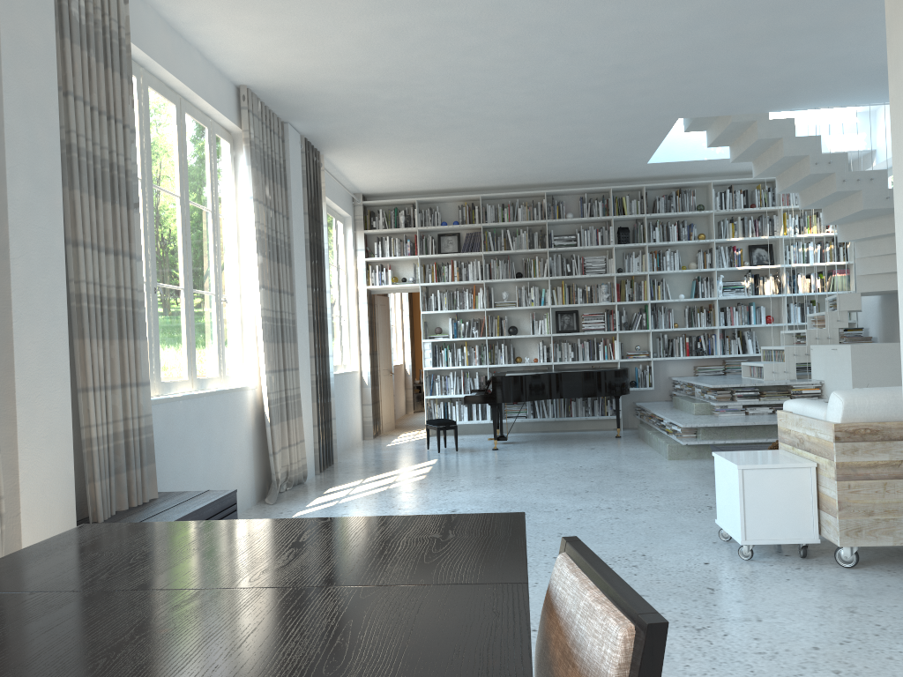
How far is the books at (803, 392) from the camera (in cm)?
799.3
